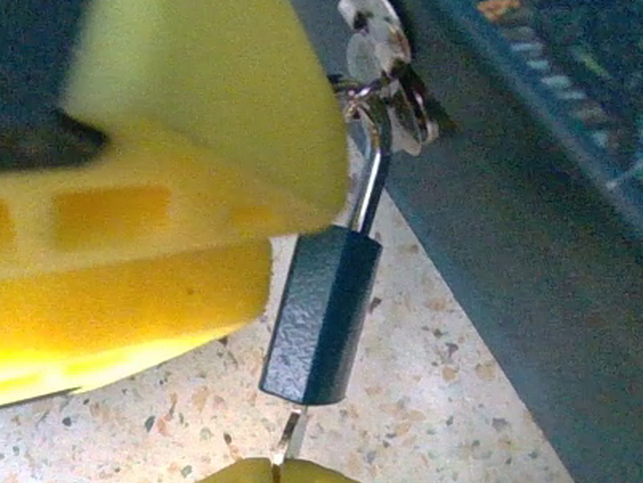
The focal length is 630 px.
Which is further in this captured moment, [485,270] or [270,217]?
[485,270]

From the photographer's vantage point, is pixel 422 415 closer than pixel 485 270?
No

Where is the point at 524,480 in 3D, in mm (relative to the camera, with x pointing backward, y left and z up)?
(-113, -36, -43)

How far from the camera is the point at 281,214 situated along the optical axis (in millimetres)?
59

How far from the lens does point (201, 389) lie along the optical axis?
12.9 cm

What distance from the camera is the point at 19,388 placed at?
0.090 meters

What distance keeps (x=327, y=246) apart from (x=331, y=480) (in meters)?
0.032

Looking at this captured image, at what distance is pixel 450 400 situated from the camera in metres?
0.121

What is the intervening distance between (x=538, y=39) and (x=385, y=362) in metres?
0.077

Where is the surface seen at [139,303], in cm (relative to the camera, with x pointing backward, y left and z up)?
(-8.7, 2.6, -0.9)

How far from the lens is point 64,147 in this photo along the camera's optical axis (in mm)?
37

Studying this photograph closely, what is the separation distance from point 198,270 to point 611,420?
0.195ft

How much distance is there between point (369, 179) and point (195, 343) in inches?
1.46

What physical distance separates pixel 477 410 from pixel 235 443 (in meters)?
0.048

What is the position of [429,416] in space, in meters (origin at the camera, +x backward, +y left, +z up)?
(-0.120, -0.020, -0.034)

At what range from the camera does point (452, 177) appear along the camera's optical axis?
93 mm

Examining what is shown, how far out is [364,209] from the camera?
9.1cm

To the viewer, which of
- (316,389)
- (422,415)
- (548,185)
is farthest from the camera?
(422,415)

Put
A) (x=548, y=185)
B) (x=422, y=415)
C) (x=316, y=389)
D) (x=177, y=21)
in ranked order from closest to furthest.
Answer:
(x=177, y=21) → (x=548, y=185) → (x=316, y=389) → (x=422, y=415)

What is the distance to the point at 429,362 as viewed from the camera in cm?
12.5

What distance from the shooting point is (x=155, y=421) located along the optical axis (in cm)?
12.7

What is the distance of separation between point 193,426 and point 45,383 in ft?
0.132

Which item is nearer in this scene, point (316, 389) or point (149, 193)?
point (149, 193)
